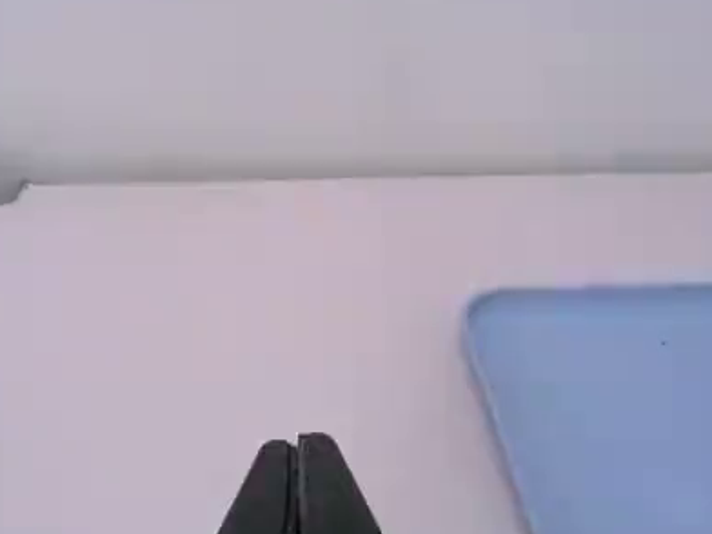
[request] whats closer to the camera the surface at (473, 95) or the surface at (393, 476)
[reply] the surface at (393, 476)
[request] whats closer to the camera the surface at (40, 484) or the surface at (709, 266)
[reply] the surface at (40, 484)
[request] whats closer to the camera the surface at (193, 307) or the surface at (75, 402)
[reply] the surface at (75, 402)
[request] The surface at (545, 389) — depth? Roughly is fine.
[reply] approximately 387 millimetres
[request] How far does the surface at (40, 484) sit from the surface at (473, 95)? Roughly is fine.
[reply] approximately 429 millimetres
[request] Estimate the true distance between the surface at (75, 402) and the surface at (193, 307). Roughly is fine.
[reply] approximately 95 millimetres
